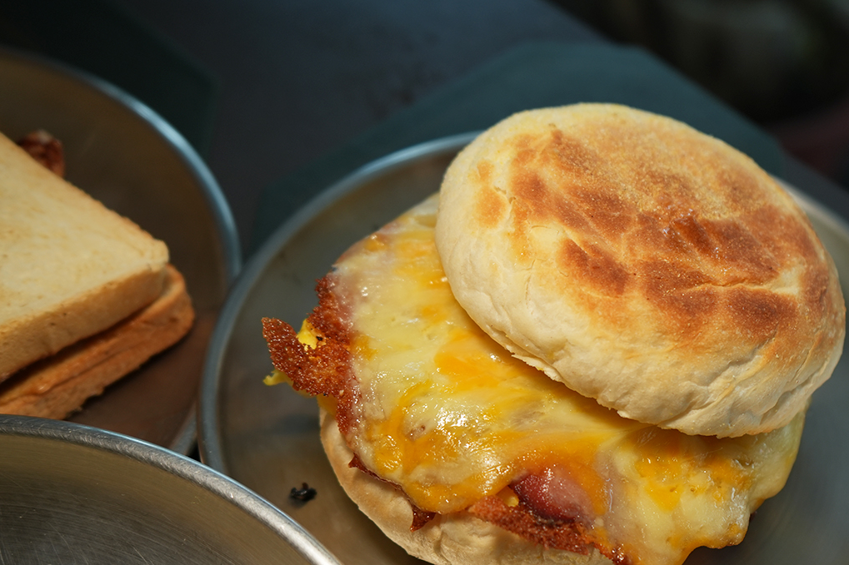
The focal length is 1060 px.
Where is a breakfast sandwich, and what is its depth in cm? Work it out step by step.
Pixel: (574, 349)
Endpoints: (323, 439), (829, 259)
Apparent span = sqrt((829 - 323)^2 + (439 - 259)^2) = 537 px
Physical span: about 11.5 cm
Distance from the camera = focal length * physical span / apparent span = 1060 * 11.5 / 537 = 22.7 cm
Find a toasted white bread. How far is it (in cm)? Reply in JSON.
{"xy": [95, 358], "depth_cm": 27.0}
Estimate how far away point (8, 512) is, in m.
0.20
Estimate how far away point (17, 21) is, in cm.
38.0
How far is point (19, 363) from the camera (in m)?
0.26
